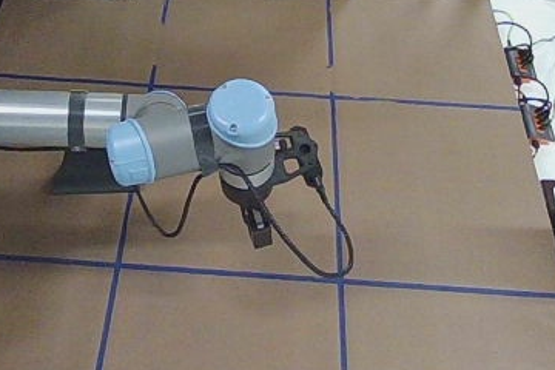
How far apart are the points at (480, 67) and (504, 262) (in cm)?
45.8
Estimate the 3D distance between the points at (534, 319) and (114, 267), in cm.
73.0
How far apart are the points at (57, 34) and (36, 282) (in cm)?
59.3
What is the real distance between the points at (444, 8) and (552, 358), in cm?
80.1
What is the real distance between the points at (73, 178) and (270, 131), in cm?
58.9
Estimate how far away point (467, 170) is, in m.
1.13
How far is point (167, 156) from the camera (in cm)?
63.1
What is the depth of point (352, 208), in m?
1.09
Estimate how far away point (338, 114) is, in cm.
121.3
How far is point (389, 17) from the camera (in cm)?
137.6
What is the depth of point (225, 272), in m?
1.01
